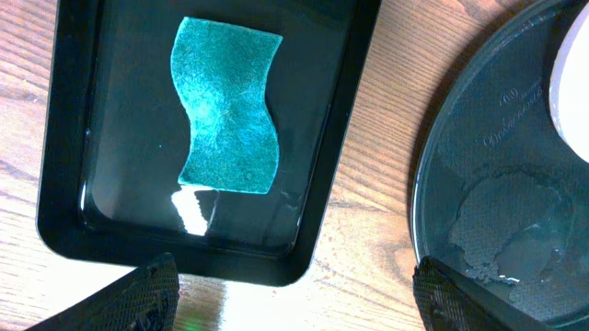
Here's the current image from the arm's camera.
Locate the green sponge relative to the gripper fingertips. Express the answer as x, y, z in m on the camera axes x right, y down, z forward.
(-0.048, -0.110, 0.103)
